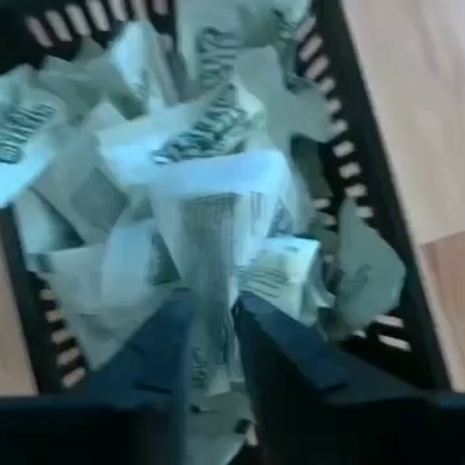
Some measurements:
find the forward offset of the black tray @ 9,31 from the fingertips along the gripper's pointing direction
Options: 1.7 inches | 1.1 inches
1.7 inches
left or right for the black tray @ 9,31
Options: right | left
left
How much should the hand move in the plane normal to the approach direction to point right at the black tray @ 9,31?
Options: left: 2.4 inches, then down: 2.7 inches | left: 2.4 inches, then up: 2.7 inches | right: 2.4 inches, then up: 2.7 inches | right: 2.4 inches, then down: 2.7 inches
left: 2.4 inches, then up: 2.7 inches
